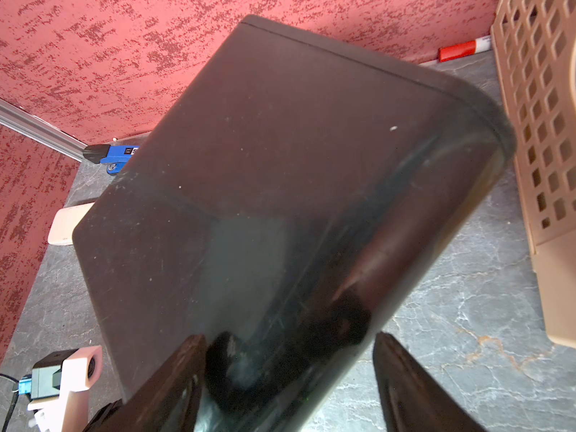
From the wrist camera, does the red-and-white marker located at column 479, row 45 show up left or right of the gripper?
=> right
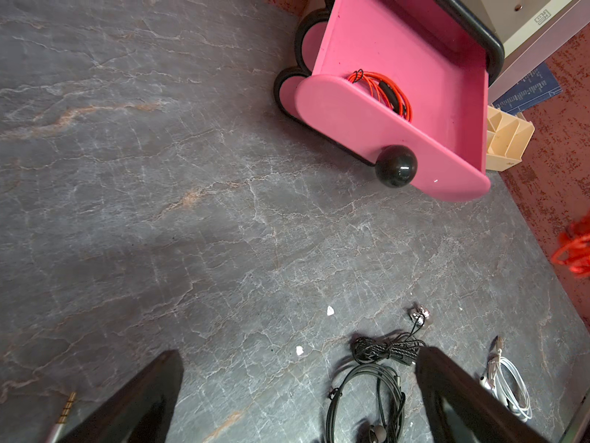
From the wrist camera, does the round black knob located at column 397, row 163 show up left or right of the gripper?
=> right
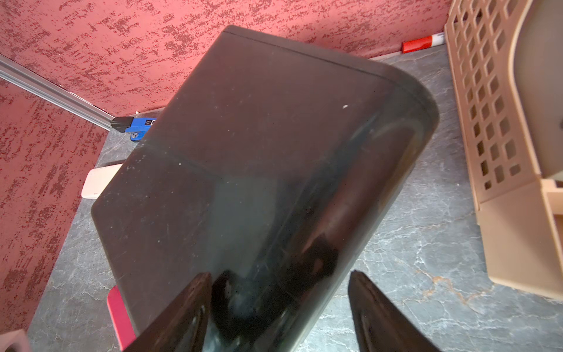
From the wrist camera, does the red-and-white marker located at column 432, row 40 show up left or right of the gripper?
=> right
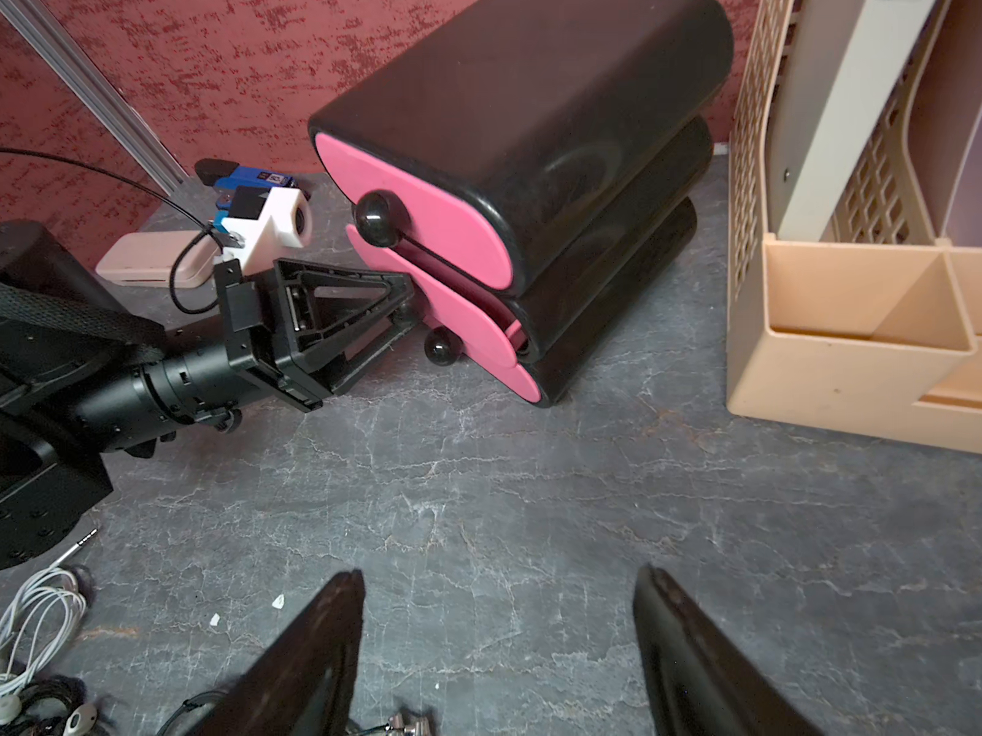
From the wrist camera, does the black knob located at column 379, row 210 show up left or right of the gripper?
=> left
